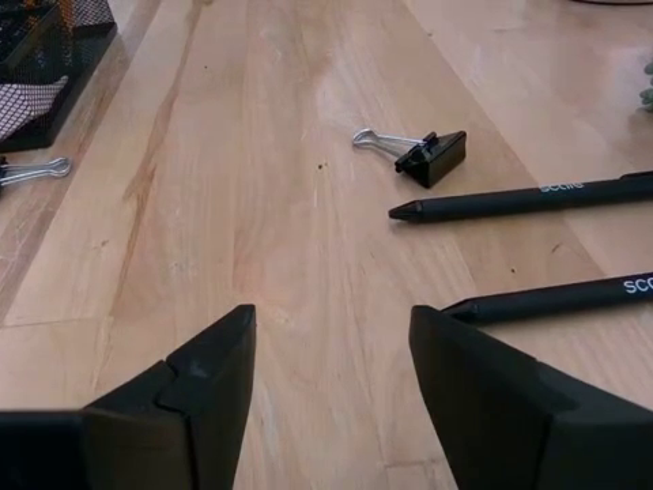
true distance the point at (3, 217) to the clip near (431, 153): 21.7 centimetres
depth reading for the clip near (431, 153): 20.9 centimetres
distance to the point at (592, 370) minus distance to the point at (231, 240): -5.1 centimetres
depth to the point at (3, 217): 21.3 centimetres
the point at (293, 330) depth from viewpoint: 15.8 centimetres
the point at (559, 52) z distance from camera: 32.3 centimetres
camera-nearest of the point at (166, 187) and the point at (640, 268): the point at (640, 268)
